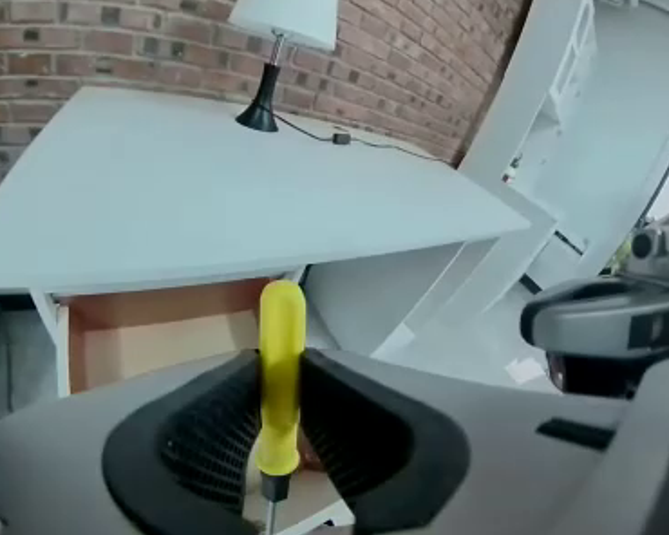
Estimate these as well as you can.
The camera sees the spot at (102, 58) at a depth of fourteen inches.
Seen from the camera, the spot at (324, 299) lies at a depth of forty-seven inches.
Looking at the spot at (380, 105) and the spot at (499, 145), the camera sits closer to the spot at (380, 105).
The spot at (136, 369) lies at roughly thirteen inches from the camera.
